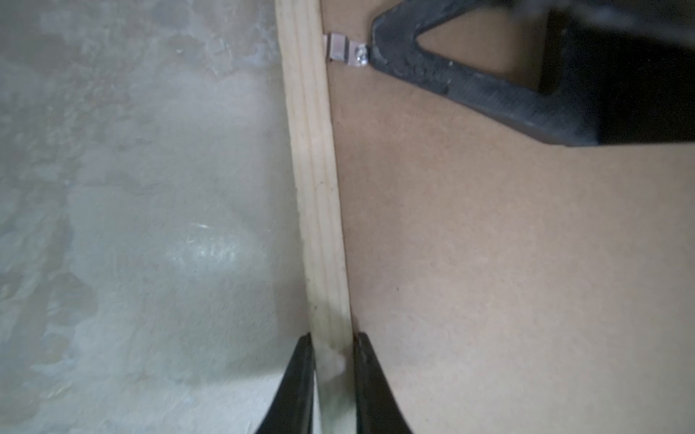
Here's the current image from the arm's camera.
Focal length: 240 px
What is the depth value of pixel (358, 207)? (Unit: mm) 88 millimetres.
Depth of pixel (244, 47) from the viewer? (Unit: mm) 84 millimetres.
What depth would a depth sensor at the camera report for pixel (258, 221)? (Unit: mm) 90 millimetres.
